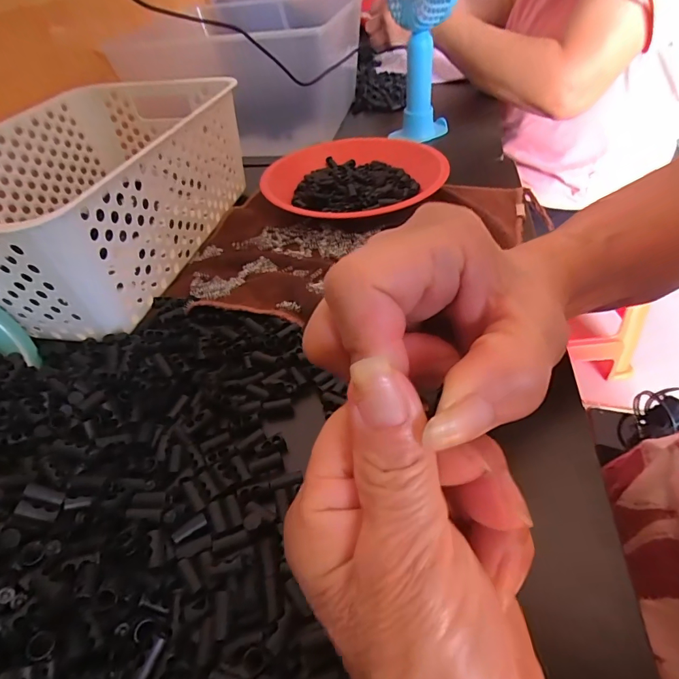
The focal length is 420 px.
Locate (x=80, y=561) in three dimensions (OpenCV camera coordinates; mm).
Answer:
(-119, 102, 195)

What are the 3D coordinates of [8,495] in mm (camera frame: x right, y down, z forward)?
(-170, 80, 218)

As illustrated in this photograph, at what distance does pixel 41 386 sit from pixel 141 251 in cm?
23.6

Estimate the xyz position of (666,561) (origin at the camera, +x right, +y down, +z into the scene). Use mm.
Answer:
(205, 139, 266)

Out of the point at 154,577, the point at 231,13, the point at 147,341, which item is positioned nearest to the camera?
the point at 154,577

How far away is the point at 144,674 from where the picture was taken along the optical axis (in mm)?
172

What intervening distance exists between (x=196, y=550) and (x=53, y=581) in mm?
59

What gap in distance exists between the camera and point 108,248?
0.42 metres

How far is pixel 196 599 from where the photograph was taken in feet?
0.64

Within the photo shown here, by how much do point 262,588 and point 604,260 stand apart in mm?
227

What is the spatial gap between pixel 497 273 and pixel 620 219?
142 mm

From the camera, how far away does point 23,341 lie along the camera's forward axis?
302mm

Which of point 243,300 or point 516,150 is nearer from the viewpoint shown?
point 243,300

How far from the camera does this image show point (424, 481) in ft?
0.38

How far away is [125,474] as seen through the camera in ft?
0.79

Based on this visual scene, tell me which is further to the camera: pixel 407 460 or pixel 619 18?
pixel 619 18

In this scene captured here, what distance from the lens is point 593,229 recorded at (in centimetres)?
22.0

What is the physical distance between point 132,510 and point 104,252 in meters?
0.29

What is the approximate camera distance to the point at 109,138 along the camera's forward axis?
1.678 ft

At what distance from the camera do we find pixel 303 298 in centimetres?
32.3

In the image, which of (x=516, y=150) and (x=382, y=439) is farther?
(x=516, y=150)

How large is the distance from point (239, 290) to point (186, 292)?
57 millimetres

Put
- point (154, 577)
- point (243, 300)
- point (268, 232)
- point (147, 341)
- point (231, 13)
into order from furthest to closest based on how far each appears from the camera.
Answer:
point (231, 13) > point (268, 232) > point (243, 300) > point (147, 341) > point (154, 577)
